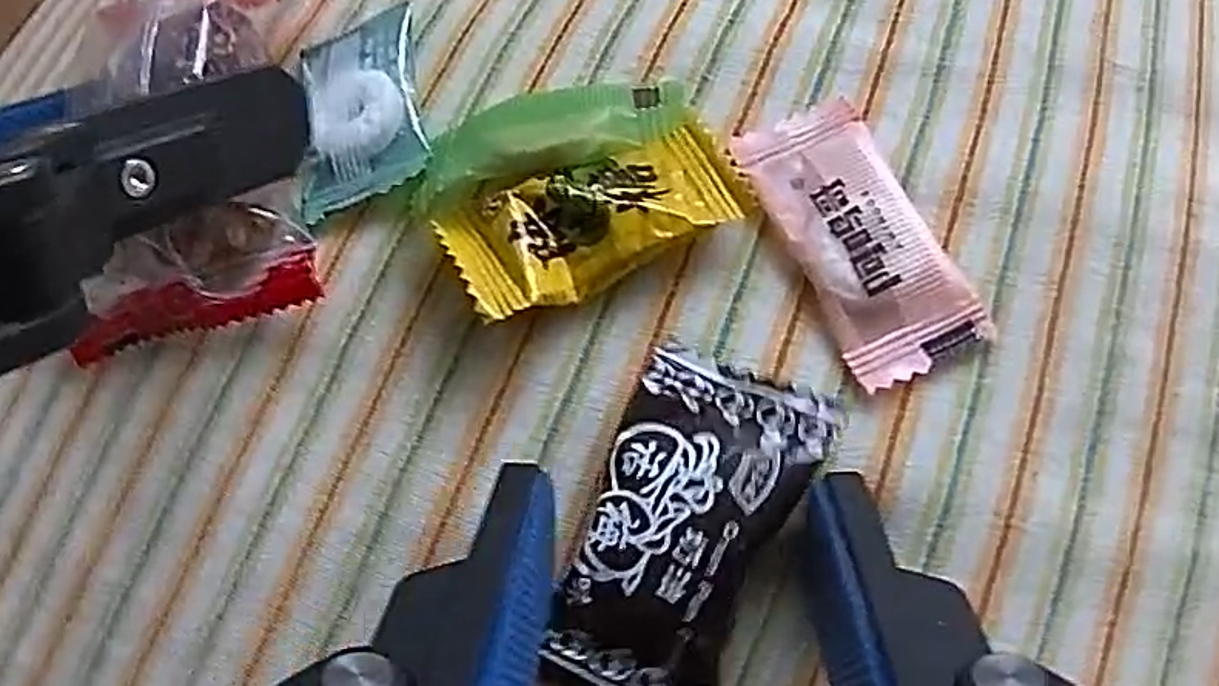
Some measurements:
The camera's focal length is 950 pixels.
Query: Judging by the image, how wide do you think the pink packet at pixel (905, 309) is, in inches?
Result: Around 0.8 inches across.
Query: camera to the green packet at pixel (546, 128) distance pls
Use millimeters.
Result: Depth: 149 millimeters.
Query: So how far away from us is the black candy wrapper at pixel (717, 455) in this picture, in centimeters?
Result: Approximately 12.3 centimeters.
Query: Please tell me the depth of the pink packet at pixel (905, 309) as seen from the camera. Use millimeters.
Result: The pink packet at pixel (905, 309) sits about 136 millimeters away.
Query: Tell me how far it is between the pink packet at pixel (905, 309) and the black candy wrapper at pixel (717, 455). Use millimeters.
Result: They're about 36 millimeters apart.
